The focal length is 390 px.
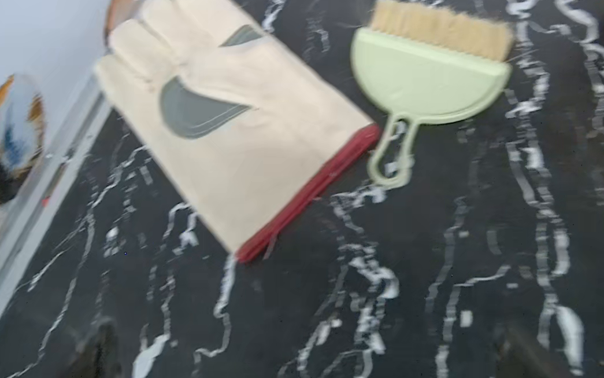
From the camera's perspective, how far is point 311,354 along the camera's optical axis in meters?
0.236

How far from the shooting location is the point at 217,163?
282 mm

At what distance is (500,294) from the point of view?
0.767 feet

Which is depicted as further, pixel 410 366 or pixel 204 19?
pixel 204 19

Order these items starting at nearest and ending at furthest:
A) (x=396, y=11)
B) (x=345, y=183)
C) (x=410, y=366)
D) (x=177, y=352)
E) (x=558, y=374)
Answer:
(x=558, y=374)
(x=410, y=366)
(x=177, y=352)
(x=345, y=183)
(x=396, y=11)

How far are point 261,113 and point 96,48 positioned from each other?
0.233 m

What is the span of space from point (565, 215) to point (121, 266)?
11.37 inches

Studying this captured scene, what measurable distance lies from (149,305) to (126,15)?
31.8cm

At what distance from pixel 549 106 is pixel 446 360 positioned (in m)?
0.181

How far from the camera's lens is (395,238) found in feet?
0.834

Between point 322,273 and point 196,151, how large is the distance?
123 mm

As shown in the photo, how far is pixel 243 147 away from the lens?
11.15 inches

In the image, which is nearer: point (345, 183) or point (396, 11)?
point (345, 183)

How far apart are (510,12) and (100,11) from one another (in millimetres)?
406

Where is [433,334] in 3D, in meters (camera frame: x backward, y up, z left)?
(-0.231, -0.074, -0.074)

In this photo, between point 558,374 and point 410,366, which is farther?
point 410,366

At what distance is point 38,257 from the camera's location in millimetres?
285

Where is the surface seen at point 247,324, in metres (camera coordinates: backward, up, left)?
(-0.247, -0.073, 0.032)

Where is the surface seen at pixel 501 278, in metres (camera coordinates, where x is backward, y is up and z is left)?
(-0.237, -0.047, -0.118)

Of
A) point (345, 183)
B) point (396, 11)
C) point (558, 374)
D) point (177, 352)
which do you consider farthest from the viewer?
point (396, 11)

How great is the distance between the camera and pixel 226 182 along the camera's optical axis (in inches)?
10.83

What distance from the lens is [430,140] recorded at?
0.909 ft

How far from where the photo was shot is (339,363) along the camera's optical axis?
232 millimetres
